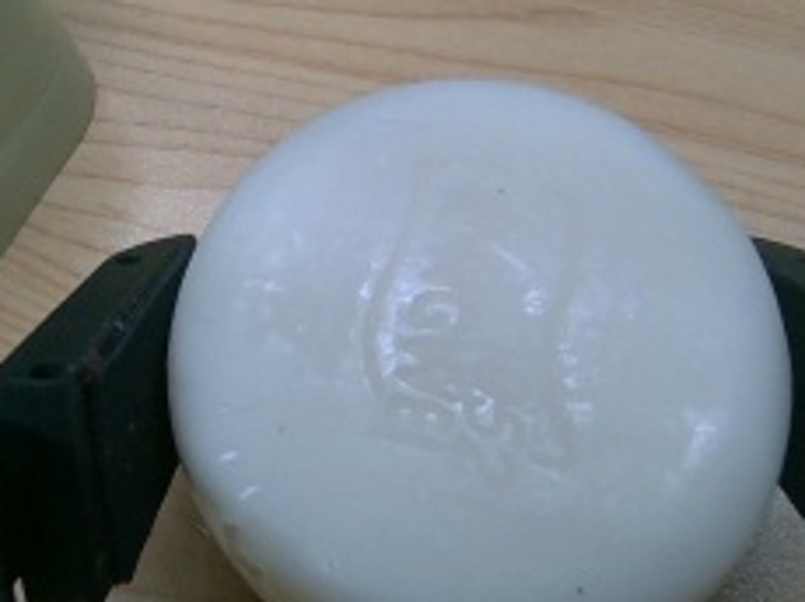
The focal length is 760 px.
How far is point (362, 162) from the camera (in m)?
0.079
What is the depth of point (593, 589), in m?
0.062
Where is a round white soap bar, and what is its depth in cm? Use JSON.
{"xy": [481, 348], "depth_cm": 6.9}
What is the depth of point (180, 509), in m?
0.101
